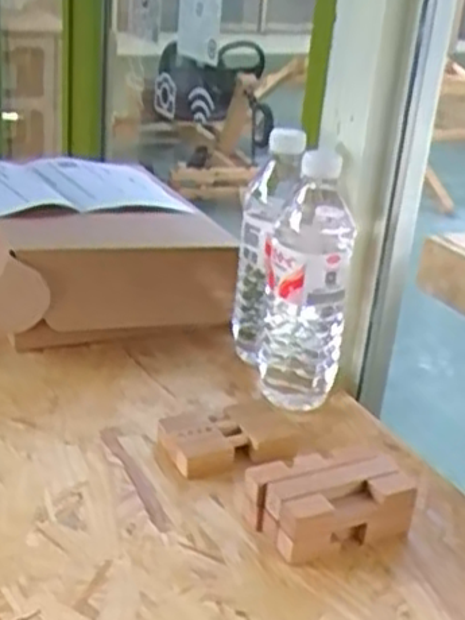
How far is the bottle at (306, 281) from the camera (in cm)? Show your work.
Edge pixels: (323, 148), (291, 410)
Real size ≈ 23.0 cm
Apparent size = √((323 - 291)² + (410 - 148)²) = 264 px
Focal length ≈ 840 px
Depth = focal length · real size / apparent size = 840 · 23.0 / 264 = 73.2 cm
